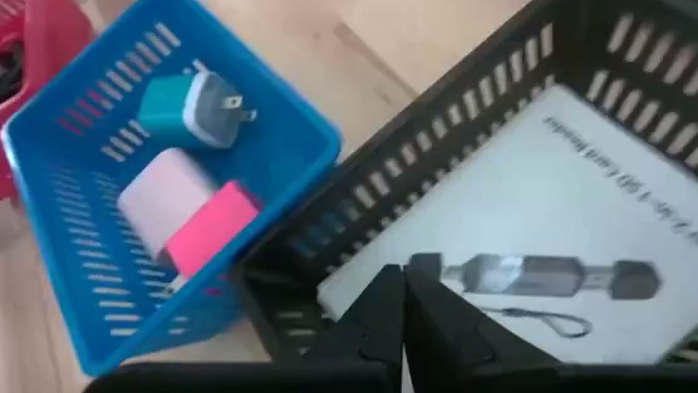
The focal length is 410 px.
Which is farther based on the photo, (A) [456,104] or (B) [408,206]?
(B) [408,206]

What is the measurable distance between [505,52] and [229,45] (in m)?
0.110

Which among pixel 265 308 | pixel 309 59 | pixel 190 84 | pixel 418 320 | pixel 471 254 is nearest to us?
pixel 418 320

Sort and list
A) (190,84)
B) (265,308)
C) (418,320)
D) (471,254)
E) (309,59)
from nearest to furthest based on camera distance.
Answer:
1. (418,320)
2. (265,308)
3. (471,254)
4. (190,84)
5. (309,59)

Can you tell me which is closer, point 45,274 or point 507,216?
point 507,216

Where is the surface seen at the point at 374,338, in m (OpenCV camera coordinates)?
(0.004, 0.023, 0.065)

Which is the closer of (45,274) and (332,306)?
(332,306)

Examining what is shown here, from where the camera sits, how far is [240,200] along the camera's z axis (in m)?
0.167

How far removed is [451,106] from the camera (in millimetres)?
138

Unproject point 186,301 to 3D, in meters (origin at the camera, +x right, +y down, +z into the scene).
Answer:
(-0.053, 0.035, 0.134)

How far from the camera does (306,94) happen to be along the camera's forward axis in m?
0.227

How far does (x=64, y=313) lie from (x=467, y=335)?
14.5 centimetres

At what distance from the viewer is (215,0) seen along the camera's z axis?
29.4 cm

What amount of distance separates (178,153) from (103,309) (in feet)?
0.264

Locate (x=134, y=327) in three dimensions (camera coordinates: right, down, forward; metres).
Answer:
(-0.080, 0.049, 0.153)

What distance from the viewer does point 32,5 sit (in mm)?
246

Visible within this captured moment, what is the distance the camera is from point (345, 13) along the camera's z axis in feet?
0.793

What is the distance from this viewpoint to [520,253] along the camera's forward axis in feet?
0.467

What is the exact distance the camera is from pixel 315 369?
1.38 inches

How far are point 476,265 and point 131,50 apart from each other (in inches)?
7.72

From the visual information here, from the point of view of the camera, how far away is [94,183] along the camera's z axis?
0.215 metres

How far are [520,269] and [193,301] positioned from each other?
0.113 m

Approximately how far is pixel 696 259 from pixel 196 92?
213 mm
